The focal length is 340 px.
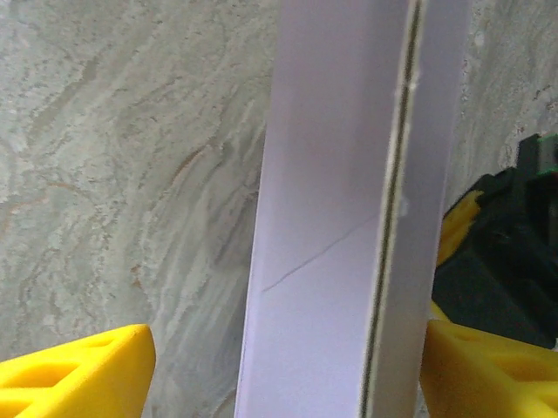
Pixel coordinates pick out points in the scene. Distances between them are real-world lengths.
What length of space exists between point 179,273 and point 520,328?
153 mm

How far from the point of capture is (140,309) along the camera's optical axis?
166 millimetres

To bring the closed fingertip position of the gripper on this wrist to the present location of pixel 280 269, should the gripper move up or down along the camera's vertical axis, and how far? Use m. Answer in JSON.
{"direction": "up", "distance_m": 0.023}

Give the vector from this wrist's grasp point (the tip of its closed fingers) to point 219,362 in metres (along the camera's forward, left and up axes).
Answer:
(0.093, 0.035, -0.049)

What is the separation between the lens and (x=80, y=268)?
0.153 metres

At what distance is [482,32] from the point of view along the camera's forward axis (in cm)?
24.8

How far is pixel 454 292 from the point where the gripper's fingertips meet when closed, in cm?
9.2

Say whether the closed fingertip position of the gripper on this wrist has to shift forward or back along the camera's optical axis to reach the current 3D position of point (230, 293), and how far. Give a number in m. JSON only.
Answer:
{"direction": "forward", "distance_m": 0.092}

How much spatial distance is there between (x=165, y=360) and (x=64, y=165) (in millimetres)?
106

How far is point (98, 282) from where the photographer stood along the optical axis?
0.157 m

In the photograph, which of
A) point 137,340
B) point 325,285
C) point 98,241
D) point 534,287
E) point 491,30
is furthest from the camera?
point 491,30

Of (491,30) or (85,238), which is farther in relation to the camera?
(491,30)

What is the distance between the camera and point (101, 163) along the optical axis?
0.502ft

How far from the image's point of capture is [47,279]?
14.8cm

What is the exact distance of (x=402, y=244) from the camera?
0.199ft

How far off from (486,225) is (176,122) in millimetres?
144

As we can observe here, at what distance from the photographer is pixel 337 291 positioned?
0.062 m

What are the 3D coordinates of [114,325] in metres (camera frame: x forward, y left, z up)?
(0.161, 0.079, -0.055)

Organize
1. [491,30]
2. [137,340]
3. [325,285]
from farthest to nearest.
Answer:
1. [491,30]
2. [137,340]
3. [325,285]

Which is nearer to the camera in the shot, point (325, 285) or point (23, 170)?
point (325, 285)

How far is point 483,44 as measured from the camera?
250 mm

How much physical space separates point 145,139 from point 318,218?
123 mm

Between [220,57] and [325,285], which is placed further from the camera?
[220,57]

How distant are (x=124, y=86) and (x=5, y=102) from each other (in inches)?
1.79

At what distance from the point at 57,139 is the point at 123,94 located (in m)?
0.034

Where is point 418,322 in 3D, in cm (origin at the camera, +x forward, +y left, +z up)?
(7.1, -2.9, -2.4)

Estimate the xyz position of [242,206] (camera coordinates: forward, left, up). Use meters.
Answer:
(0.183, 0.020, 0.001)
